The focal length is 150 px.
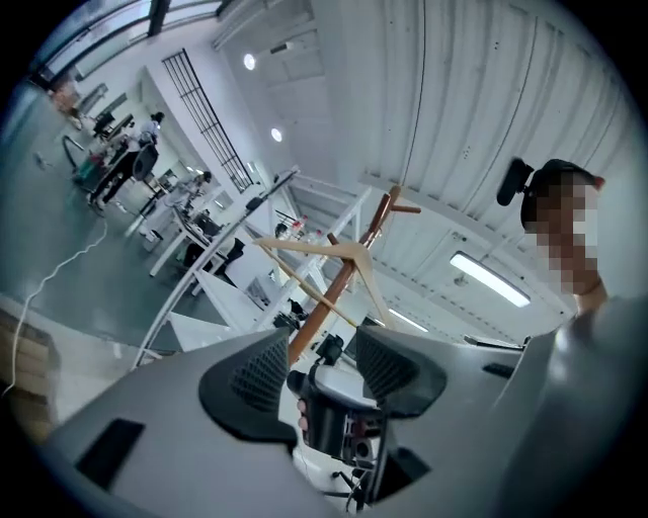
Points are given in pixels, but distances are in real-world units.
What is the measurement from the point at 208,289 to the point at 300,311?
0.977 m

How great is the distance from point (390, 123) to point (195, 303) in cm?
337.0

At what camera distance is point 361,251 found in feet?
1.126

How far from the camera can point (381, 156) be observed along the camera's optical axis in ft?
4.608

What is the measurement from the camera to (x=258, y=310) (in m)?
1.038

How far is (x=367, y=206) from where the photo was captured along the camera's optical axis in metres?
1.893

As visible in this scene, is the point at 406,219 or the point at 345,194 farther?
the point at 406,219

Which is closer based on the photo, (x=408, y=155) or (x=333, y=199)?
(x=333, y=199)

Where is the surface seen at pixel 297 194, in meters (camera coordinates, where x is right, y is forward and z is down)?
(-0.190, 1.070, -0.462)

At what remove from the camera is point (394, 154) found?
129.5 cm

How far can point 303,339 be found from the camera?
28.1cm

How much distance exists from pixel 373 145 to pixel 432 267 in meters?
2.060

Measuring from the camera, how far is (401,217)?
191.1cm

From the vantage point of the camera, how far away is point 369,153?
1464 millimetres

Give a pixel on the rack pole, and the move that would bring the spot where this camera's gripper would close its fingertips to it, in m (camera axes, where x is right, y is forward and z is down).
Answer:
(339, 278), offset (0.028, 0.218, -0.006)

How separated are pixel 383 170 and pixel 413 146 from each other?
0.457 meters

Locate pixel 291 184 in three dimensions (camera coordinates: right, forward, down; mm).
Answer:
(-224, 1004, -513)

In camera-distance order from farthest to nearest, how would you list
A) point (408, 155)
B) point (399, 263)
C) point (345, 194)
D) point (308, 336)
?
point (399, 263) → point (408, 155) → point (345, 194) → point (308, 336)

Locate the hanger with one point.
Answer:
[326,251]
